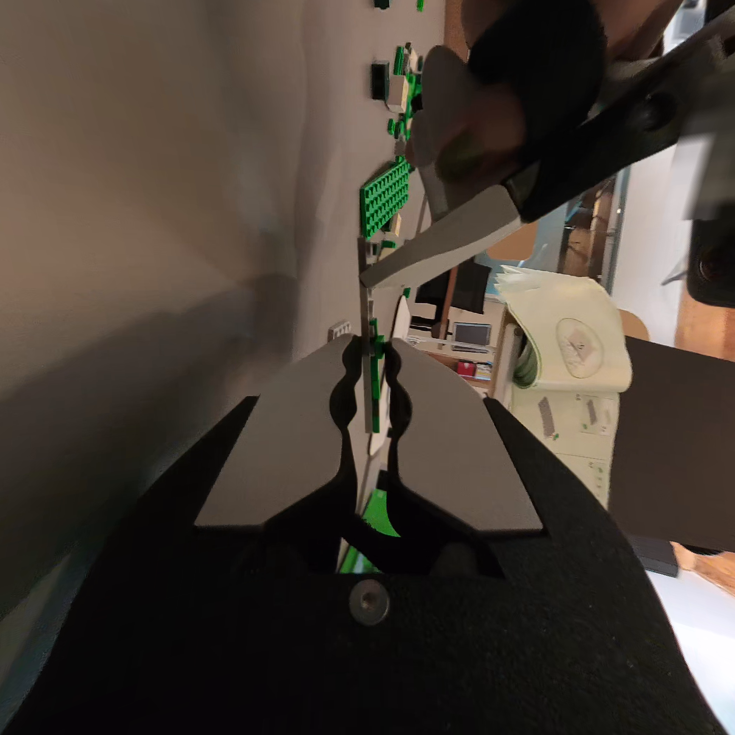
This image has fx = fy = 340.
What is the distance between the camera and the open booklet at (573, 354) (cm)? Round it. 43 cm
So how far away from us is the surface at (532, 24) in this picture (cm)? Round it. 9 cm
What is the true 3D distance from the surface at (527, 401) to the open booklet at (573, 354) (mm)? 85 mm
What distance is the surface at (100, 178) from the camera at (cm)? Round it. 6 cm
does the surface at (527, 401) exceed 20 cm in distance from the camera yep
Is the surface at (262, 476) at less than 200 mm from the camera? yep
